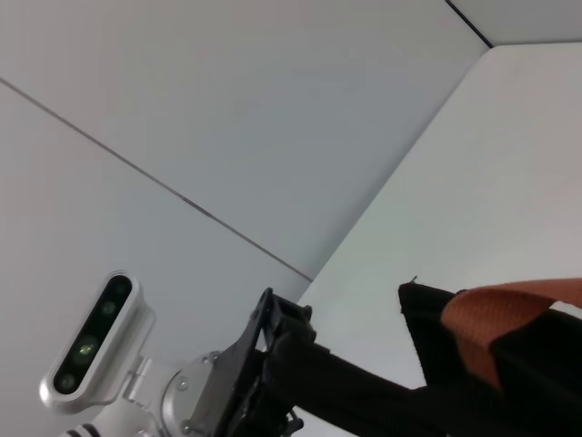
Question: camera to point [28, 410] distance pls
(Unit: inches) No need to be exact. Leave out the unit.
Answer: 28

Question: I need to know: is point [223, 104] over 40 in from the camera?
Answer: no

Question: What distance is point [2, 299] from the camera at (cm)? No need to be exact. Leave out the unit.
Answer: 66

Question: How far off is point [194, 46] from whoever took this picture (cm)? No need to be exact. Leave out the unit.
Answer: 65

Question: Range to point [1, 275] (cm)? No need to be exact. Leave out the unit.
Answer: 65

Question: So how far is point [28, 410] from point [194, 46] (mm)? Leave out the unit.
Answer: 498

